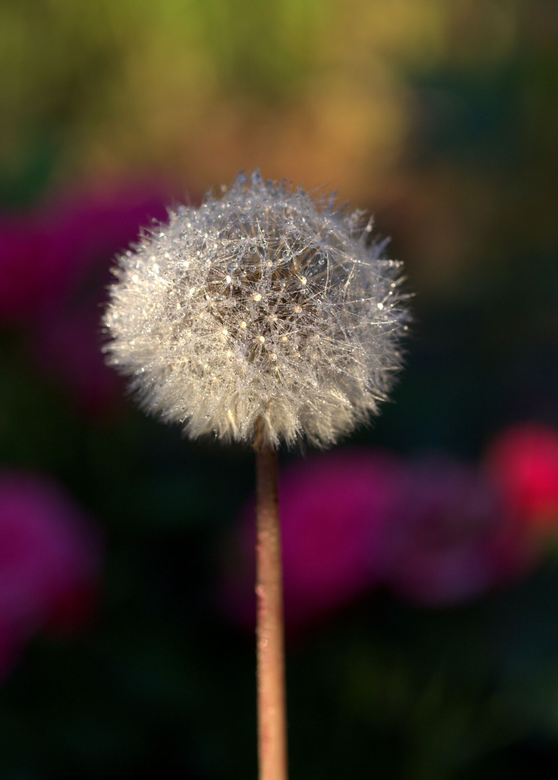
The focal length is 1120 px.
* **the dandelion seed real width:** 4.6 cm
* **the magenta blurred flower @ (322, 534) measured length:** 6.0 cm
